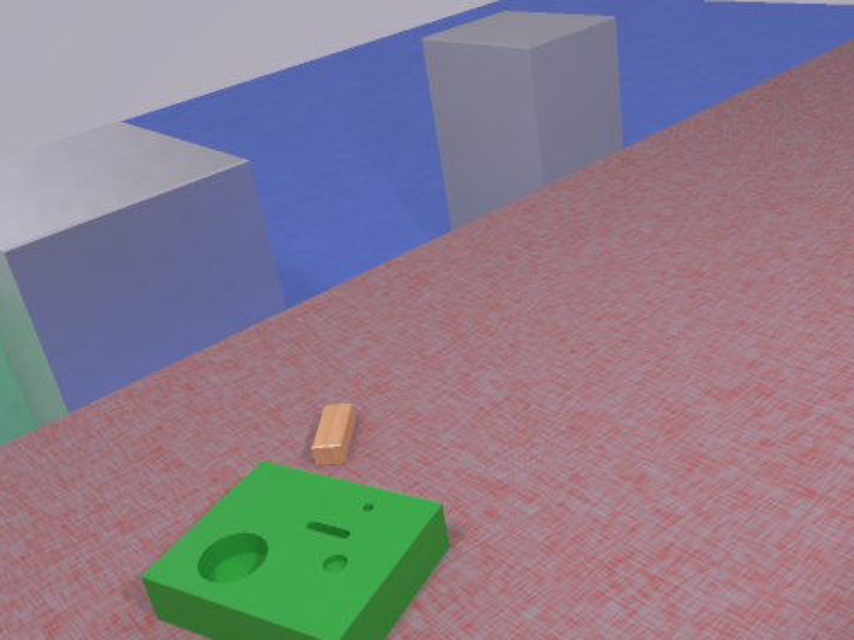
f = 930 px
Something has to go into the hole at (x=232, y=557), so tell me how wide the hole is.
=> Around 0.04 m
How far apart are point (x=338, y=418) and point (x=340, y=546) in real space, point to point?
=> Around 0.15 m
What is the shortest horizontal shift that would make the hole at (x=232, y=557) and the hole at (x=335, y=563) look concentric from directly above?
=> Around 0.06 m
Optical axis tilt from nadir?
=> Around 62°
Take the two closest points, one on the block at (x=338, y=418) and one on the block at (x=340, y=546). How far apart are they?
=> Around 0.04 m
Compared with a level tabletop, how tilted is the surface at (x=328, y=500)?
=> Around 0°
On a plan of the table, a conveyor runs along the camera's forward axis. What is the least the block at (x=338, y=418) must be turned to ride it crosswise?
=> Around 85°
